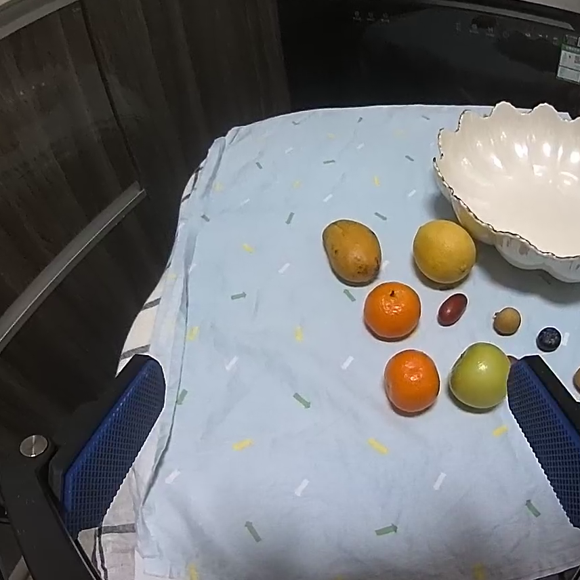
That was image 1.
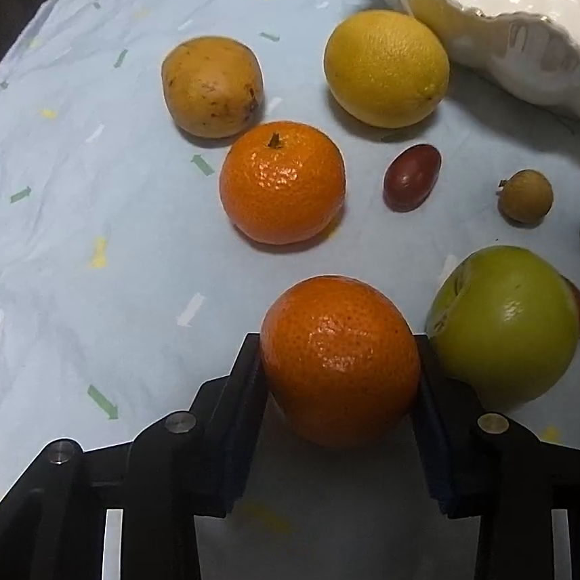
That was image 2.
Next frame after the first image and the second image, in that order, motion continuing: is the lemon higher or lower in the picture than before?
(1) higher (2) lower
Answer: 1
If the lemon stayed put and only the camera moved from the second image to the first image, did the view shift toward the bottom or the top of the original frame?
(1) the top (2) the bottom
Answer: 1
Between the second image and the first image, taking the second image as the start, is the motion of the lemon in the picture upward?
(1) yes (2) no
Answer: 2
